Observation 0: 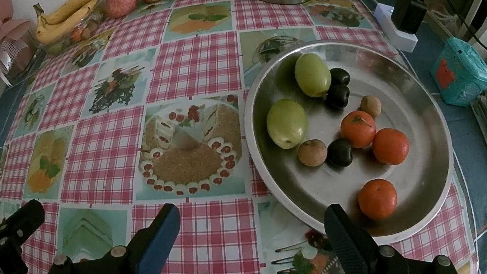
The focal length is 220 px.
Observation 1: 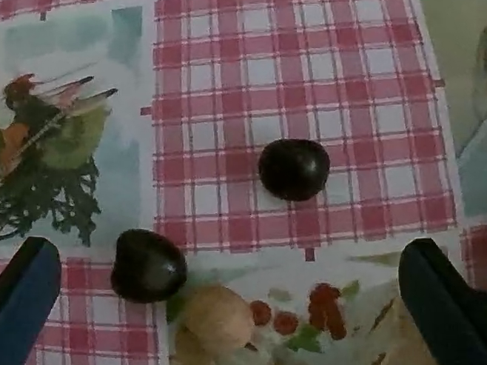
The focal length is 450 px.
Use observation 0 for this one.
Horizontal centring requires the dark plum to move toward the left.
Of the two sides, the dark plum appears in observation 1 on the left.
